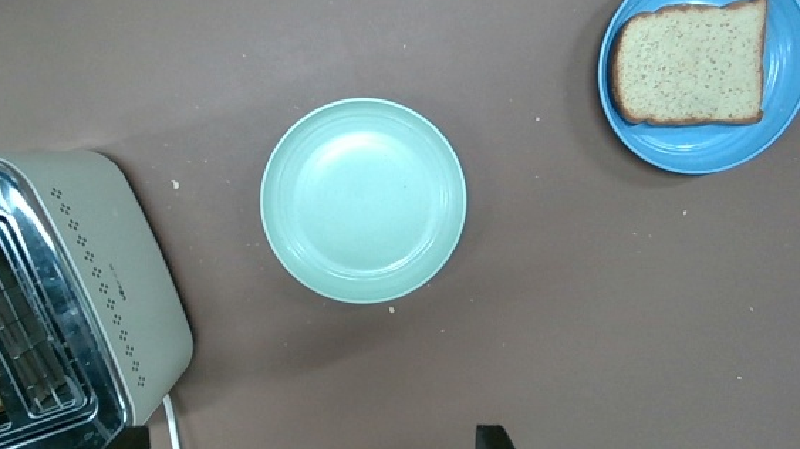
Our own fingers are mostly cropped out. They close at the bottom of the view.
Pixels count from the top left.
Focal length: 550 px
### Gripper needs to face the toaster located at (40, 240). What's the shift across and up/down? Spell it out.
left by two hundred five millimetres and up by thirty-five millimetres

### How far ahead of the fingertips, along the approach axis, is the toaster located at (40, 240)? Spell it out.
two hundred twenty millimetres

